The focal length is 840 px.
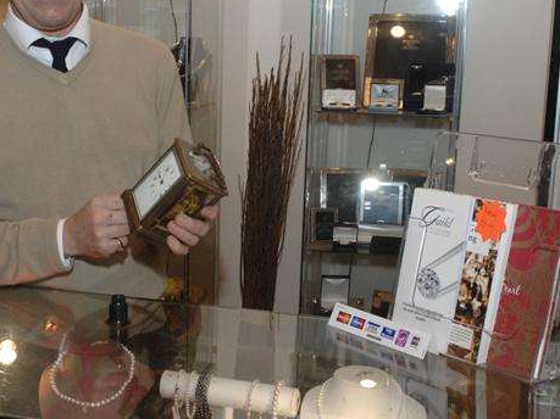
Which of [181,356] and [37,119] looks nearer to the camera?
[181,356]

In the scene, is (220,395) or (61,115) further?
(61,115)

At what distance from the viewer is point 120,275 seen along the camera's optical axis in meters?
2.25

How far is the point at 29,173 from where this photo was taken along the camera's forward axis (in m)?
2.18

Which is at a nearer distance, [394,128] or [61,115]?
[61,115]

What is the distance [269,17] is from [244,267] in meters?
1.19

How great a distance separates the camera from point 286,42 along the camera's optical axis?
3993 millimetres

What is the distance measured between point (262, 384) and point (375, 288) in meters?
2.31

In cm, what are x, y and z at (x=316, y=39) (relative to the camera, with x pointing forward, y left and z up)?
(357, -15, 72)

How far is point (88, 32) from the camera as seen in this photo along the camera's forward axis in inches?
91.7

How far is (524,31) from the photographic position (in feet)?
12.5

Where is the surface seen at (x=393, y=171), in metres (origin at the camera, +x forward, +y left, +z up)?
(3.73, -0.49, 0.17)

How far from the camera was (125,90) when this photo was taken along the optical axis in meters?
2.35

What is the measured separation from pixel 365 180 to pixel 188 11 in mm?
1060

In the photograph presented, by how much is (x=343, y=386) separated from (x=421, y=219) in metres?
0.36

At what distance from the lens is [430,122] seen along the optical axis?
366 centimetres

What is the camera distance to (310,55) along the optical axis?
3606mm

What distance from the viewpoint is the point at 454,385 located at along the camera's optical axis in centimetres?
145

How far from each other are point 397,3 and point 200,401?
8.57 feet

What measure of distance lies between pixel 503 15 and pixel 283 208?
50.5 inches

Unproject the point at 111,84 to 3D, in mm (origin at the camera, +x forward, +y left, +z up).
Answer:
(2327, 474, 352)

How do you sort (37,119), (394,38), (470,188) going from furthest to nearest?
(394,38)
(37,119)
(470,188)

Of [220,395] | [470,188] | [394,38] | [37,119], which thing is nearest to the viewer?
[220,395]
